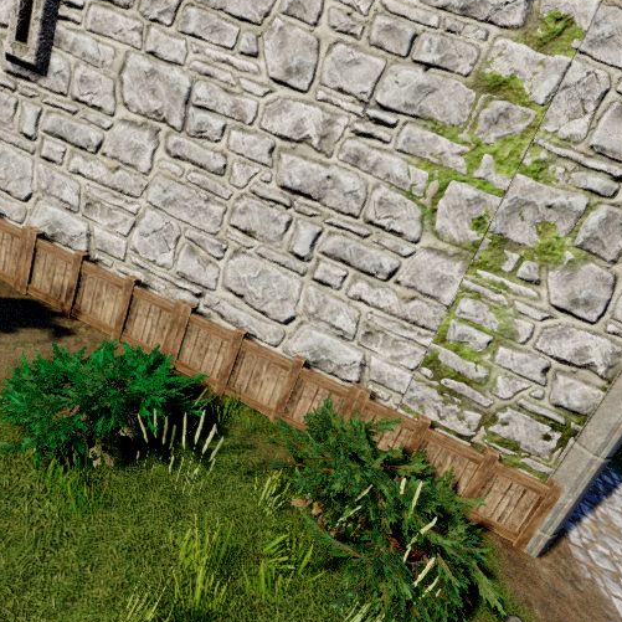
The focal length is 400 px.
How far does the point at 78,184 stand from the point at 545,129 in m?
6.90

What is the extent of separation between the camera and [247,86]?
5.50 m

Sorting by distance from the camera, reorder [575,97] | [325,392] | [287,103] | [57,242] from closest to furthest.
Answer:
[575,97] → [287,103] → [325,392] → [57,242]

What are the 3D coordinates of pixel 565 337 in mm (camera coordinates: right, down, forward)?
(3327, 334, 5035)

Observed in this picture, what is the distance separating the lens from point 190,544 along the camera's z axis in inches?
148

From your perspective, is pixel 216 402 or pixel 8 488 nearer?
pixel 8 488

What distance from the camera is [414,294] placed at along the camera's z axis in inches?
216

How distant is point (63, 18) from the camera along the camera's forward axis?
6042 mm

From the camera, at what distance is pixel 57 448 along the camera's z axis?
452cm

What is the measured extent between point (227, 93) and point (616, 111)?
16.2ft

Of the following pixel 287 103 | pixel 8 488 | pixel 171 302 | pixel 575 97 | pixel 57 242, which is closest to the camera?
pixel 8 488

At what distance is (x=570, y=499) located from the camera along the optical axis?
525cm

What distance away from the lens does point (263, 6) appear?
205 inches

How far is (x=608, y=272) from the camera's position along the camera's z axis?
473 cm

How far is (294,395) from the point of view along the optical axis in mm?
6151

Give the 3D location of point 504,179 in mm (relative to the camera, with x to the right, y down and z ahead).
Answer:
(2459, -1669, 4861)

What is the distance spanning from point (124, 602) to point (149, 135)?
5.78 meters

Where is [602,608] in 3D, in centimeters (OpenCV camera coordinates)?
(383, 390, 515)

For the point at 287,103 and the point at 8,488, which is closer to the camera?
the point at 8,488

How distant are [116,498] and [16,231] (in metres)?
5.15

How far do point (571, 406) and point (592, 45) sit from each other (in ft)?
14.5

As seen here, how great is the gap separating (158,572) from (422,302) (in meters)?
4.22

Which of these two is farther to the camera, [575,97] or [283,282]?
[283,282]
